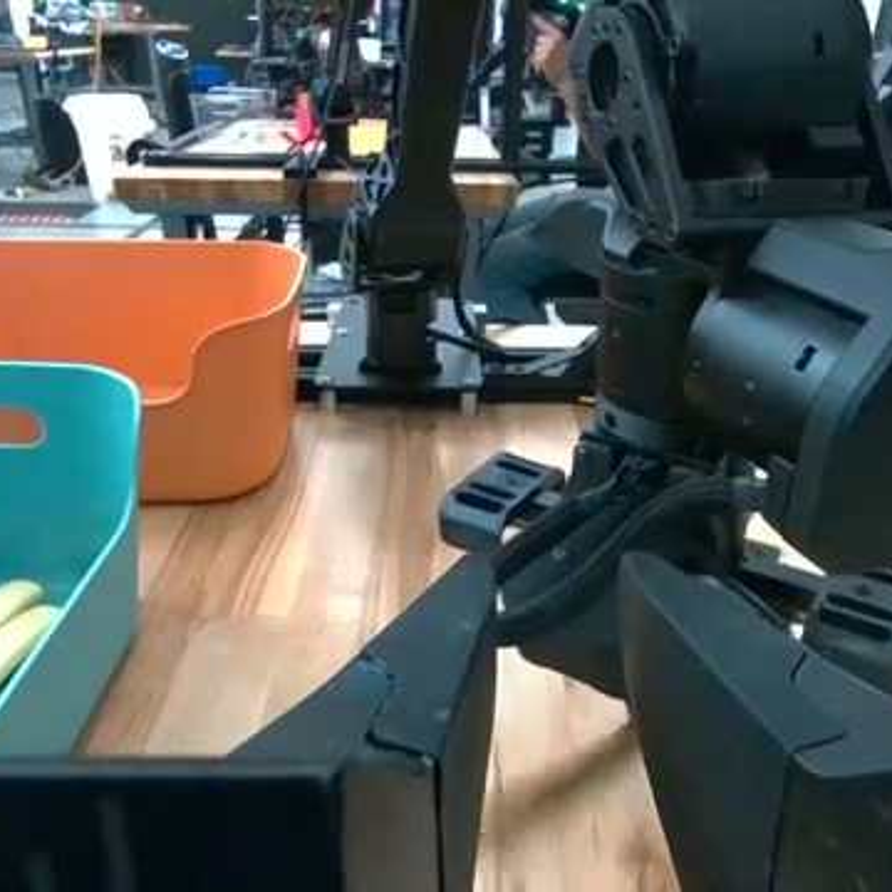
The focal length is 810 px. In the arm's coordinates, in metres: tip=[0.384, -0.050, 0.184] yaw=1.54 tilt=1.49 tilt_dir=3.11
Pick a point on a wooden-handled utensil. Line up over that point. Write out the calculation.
Wooden-handled utensil: at (16, 595)
Going straight down, the gripper lands: below the picture
Offset right in the picture ≈ -0.234 m
Offset up in the picture ≈ 0.229 m
Picture right, in the arm's axes = (cos(yaw), sin(yaw)) = (cos(1.54), sin(1.54)) = (0.031, 1.000)
Picture up, in the arm's axes = (-sin(yaw), cos(yaw)) = (-1.000, 0.031)
Move = offset right · picture right + offset up · picture up = -0.234 · (0.031, 1.000) + 0.229 · (-1.000, 0.031) = (-0.236, -0.227) m
Goal = tip + move = (0.384, -0.050) + (-0.236, -0.227) = (0.148, -0.277) m
Distance to move = √((-0.236)² + (-0.227)²) = 0.327 m
Lined up before the move (within 0.02 m)? 0.327 ≥ 0.02, so no
